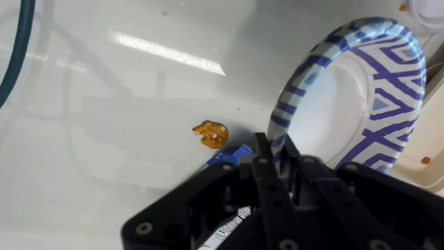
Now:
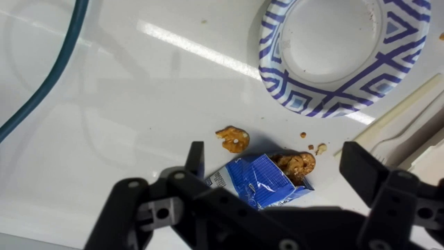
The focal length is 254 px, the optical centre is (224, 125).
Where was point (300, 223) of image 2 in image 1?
on the gripper
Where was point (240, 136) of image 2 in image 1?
[218, 130]
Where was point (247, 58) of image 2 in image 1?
[214, 48]
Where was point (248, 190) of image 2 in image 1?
hidden
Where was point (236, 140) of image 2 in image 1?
[214, 135]
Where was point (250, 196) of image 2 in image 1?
hidden
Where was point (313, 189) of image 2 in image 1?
hidden
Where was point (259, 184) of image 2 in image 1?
hidden
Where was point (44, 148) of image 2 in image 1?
[13, 168]
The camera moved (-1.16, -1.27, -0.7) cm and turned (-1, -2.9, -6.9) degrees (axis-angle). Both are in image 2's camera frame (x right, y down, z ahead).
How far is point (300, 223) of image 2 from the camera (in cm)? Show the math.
Match in image 1: it moves with the camera, so can't triangulate
Estimated depth ≈ 8.8 cm
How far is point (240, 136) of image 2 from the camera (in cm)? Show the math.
Match in image 1: (218, 130)
Lens distortion: small
Without the rotation = (218, 130) rotated by (1, 2.9, 6.9) degrees = (231, 126)
Shift in y = 126 - 136 = -10 px
Pixels from centre = 126 - 125 = 1 px
Depth = (focal length · move down - pixels from centre · move ahead) / shift = (254 · (-1.27) - 1 · (-0.7)) / (-10) = (-322.58 - (-0.7)) / (-10) = -321.88 / (-10) = 32.2 cm
